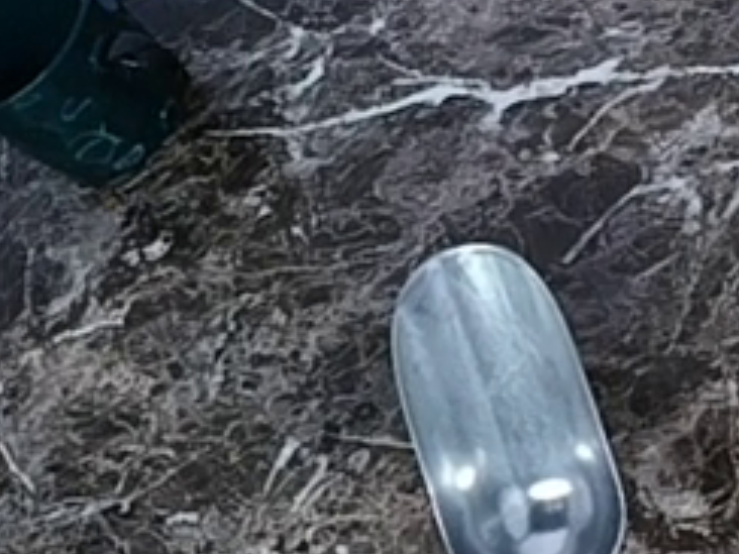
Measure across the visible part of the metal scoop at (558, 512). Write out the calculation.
Physical size: about 5.6 cm
Endpoints: (450, 549), (623, 491)
Size in pixels = sqrt((623 - 450)^2 + (549 - 491)^2) = 182 px
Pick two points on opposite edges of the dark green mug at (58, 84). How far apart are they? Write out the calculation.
Physical size: about 7.9 cm
Endpoints: (10, 138), (125, 10)
Size in pixels = sqrt((125 - 10)^2 + (138 - 10)^2) = 172 px
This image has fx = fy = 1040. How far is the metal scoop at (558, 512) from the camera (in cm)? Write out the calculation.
Depth = focal length * physical size / size in pixels = 1040 * 5.6 / 182 = 32.0 cm
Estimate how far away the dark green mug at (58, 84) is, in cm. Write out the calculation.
Depth = focal length * physical size / size in pixels = 1040 * 7.9 / 172 = 47.8 cm
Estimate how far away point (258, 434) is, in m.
0.41
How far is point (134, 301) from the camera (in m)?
0.48
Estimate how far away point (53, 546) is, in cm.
44.9
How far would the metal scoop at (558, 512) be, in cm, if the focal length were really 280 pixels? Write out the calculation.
Depth = focal length * physical size / size in pixels = 280 * 5.6 / 182 = 8.6 cm
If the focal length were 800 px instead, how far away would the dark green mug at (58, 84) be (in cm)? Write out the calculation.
Depth = focal length * physical size / size in pixels = 800 * 7.9 / 172 = 36.7 cm
